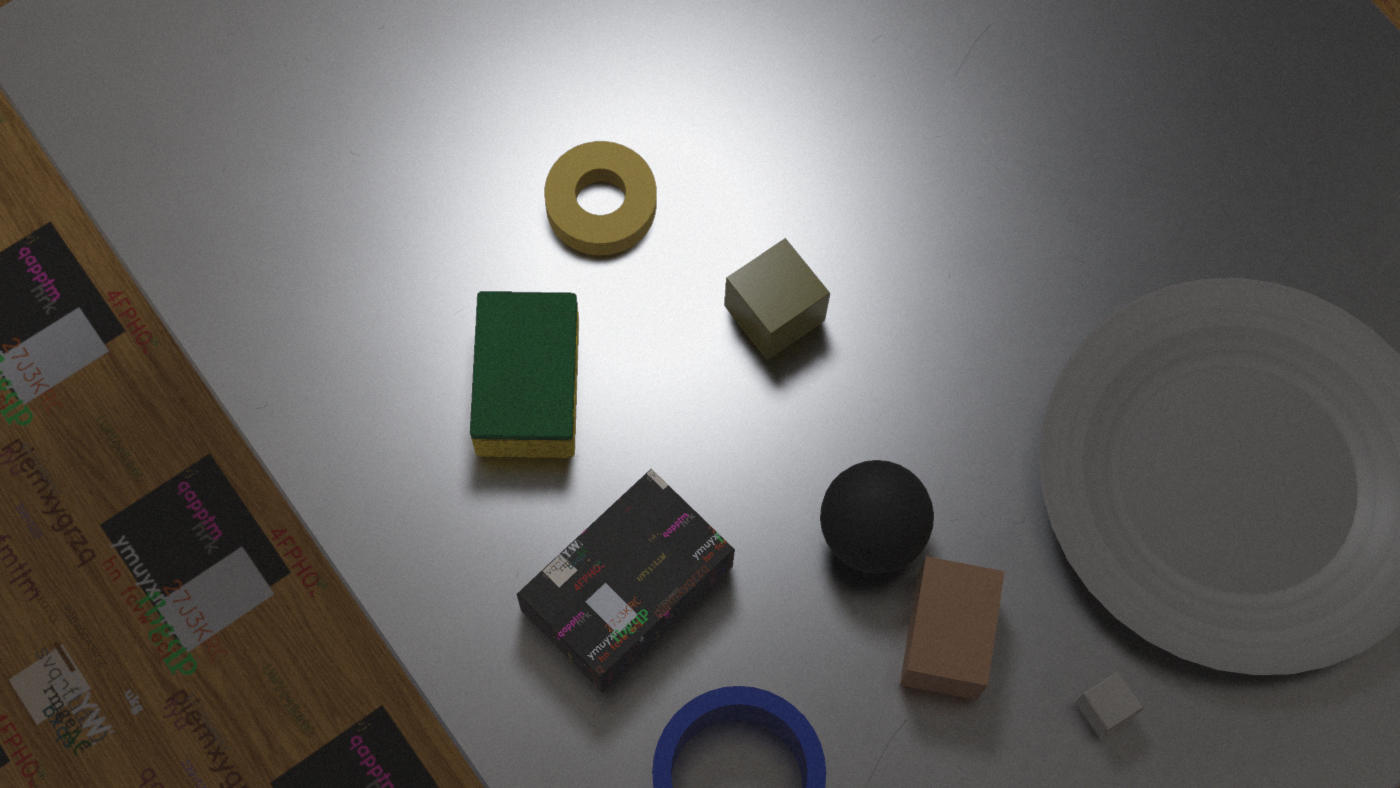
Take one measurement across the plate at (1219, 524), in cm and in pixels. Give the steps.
Real size ≈ 24.6 cm
Opposite edges: (1219, 278), (1219, 669)
Apparent size = 669 − 278 = 391 px
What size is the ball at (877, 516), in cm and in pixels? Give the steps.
Real size ≈ 6.5 cm
Opposite edges: (837, 476), (917, 556)
Apparent size = √((917 − 837)² + (556 − 476)²) = 113 px
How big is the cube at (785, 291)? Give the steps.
Real size ≈ 5.6 cm
Opposite edges: (739, 324), (813, 273)
Apparent size = √((813 − 739)² + (324 − 273)²) = 90 px
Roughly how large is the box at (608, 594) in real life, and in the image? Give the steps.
Real size ≈ 11.3 cm
Opposite edges: (556, 646), (695, 511)
Apparent size = √((695 − 556)² + (646 − 511)²) = 194 px
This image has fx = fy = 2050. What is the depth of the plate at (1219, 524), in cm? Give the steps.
Distance from the camera = focal length × real size ÷ apparent size = 2050 × 24.6 ÷ 391 = 129.0 cm
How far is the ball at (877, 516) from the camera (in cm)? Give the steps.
Distance from the camera = focal length × real size ÷ apparent size = 2050 × 6.5 ÷ 113 = 117.9 cm
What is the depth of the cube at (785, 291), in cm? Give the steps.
Distance from the camera = focal length × real size ÷ apparent size = 2050 × 5.6 ÷ 90 = 127.6 cm
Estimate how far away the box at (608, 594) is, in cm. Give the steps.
Distance from the camera = focal length × real size ÷ apparent size = 2050 × 11.3 ÷ 194 = 119.4 cm
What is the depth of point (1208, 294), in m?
1.273
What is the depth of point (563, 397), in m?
1.221
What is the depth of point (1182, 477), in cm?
124.9
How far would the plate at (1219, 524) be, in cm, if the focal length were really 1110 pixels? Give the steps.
Distance from the camera = focal length × real size ÷ apparent size = 1110 × 24.6 ÷ 391 = 69.8 cm
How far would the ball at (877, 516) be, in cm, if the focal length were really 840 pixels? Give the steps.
Distance from the camera = focal length × real size ÷ apparent size = 840 × 6.5 ÷ 113 = 48.3 cm
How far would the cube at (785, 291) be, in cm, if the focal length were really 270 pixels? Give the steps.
Distance from the camera = focal length × real size ÷ apparent size = 270 × 5.6 ÷ 90 = 16.8 cm
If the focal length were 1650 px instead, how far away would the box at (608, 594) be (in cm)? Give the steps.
Distance from the camera = focal length × real size ÷ apparent size = 1650 × 11.3 ÷ 194 = 96.1 cm
